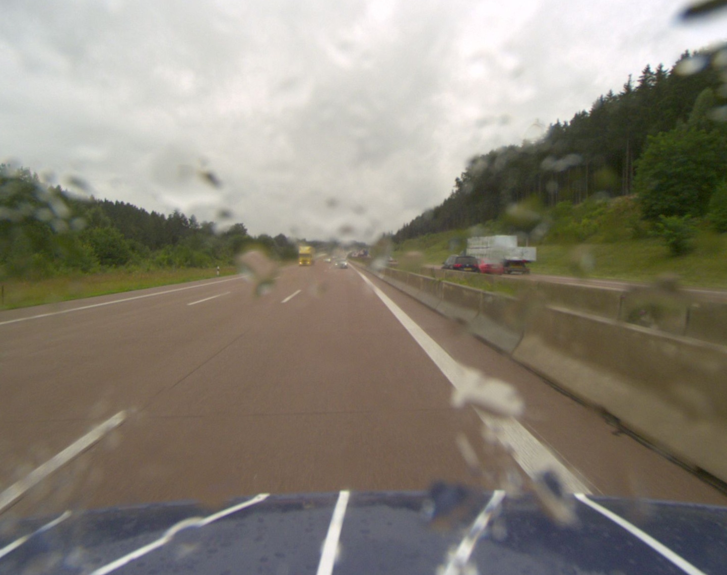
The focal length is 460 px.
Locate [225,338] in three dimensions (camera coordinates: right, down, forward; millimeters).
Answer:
(-2998, 1069, 9832)

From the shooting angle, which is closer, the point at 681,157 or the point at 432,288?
the point at 432,288

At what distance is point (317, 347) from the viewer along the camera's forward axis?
864 cm

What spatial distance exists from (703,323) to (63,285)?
35.0 meters

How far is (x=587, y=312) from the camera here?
30.3 ft

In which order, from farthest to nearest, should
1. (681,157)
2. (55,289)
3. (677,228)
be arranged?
(681,157) > (677,228) > (55,289)

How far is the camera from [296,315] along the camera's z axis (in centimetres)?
1329

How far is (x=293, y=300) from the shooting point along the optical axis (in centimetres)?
1787

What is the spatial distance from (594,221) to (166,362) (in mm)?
69210

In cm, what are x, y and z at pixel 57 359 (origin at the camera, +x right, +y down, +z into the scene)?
(-556, 130, 814)

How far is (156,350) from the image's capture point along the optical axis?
343 inches

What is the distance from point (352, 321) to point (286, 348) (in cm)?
335

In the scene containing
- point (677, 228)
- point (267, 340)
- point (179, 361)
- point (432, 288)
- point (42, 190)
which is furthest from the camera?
point (42, 190)

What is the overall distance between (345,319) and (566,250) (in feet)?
184

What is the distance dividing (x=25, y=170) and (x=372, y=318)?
6006 cm

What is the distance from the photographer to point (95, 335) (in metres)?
10.6

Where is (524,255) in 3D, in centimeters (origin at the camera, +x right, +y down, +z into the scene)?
(1371, -283, 4007)

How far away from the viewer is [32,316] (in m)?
15.0

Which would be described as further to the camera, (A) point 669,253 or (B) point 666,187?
(B) point 666,187

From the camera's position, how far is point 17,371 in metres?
7.31

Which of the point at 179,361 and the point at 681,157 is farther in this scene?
the point at 681,157

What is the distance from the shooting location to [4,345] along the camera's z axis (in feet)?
31.9

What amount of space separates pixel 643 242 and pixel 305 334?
1921 inches
